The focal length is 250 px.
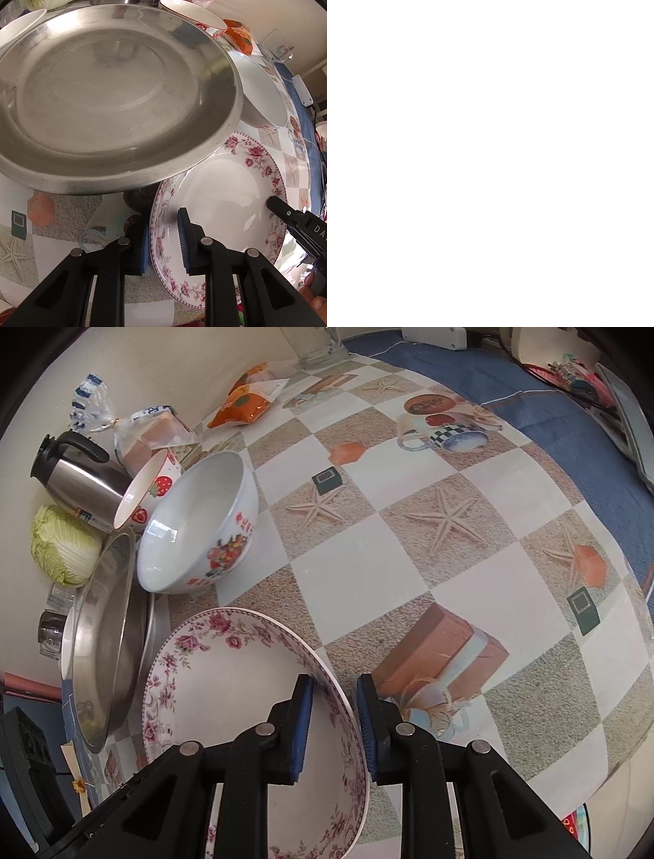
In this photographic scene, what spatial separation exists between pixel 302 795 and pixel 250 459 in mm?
290

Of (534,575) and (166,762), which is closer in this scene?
(166,762)

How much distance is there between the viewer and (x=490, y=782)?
1.77 inches

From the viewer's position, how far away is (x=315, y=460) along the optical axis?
18.0 centimetres

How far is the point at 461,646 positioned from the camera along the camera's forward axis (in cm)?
11.4

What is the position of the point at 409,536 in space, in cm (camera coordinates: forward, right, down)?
(13.6, 4.5, -4.6)

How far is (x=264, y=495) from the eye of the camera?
7.47 inches

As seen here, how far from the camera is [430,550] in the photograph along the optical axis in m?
0.130

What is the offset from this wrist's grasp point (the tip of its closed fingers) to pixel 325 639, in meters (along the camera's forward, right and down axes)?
(0.011, -0.004, -0.023)

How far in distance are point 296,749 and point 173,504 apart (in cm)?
20.8

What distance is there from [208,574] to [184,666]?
0.233ft

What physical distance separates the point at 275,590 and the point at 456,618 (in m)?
0.111

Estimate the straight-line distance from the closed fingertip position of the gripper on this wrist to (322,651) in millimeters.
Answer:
20

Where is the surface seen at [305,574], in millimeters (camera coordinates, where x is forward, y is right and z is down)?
(155, -16, -26)

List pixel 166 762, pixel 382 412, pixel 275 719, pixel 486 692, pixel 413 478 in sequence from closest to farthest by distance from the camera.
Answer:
pixel 166 762 < pixel 275 719 < pixel 486 692 < pixel 413 478 < pixel 382 412

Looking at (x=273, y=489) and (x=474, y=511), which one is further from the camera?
(x=273, y=489)

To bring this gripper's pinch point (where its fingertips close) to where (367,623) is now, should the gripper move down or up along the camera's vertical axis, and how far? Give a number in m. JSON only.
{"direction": "up", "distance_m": 0.032}

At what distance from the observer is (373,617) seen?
13.3cm

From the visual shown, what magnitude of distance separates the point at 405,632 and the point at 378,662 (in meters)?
0.021

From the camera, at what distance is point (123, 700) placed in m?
0.130

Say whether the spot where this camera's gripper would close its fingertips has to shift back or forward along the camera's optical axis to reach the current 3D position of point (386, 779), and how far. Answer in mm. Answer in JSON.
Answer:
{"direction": "back", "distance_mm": 69}

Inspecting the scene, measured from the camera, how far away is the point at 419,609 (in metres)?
0.126

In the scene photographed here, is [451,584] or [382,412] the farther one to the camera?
[382,412]

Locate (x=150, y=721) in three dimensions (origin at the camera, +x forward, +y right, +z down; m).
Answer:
(0.146, -0.143, 0.083)

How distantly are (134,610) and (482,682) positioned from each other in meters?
0.222

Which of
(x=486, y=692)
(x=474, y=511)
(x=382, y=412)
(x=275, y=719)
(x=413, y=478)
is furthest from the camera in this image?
(x=382, y=412)

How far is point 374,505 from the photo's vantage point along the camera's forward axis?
15.0 centimetres
